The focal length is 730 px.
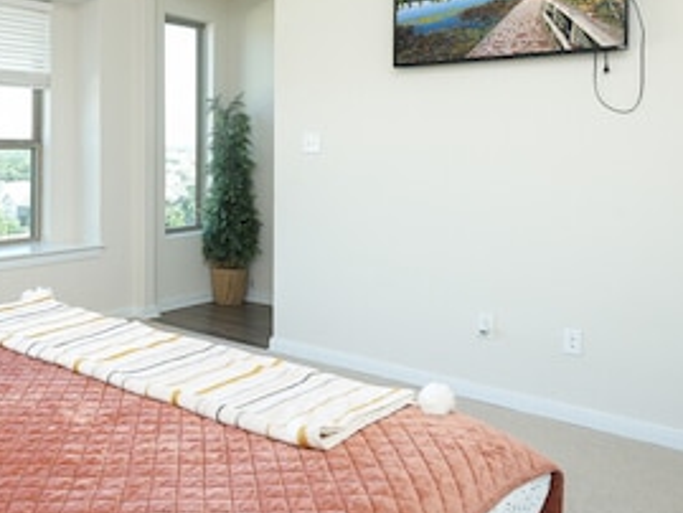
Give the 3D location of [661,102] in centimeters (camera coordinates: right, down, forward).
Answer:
(130, -67, 336)

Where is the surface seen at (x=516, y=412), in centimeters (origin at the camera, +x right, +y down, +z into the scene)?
(77, 70, 380)

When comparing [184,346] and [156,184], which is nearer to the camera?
[184,346]

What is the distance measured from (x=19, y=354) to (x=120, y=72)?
3165mm

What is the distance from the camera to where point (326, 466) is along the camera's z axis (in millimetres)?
1535

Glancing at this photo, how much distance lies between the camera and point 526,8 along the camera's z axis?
349cm

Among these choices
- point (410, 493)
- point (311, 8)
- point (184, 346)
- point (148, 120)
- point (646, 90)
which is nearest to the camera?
point (410, 493)

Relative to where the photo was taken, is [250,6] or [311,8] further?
[250,6]

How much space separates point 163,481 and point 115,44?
398 centimetres

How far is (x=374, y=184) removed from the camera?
4.08m

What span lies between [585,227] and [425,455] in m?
2.21

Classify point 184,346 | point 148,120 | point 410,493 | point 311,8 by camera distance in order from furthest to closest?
point 148,120
point 311,8
point 184,346
point 410,493

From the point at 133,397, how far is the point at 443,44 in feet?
8.47

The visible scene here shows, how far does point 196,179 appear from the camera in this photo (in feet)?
18.9

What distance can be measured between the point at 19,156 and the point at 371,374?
268 centimetres

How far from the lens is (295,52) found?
13.8 ft

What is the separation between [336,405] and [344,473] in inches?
12.3

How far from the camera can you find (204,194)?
227 inches

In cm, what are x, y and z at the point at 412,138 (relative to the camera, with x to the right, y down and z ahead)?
(34, -63, 393)

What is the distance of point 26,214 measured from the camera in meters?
4.72

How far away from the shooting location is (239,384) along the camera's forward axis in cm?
188

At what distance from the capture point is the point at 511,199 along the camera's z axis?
3.73m

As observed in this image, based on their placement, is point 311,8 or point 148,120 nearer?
point 311,8
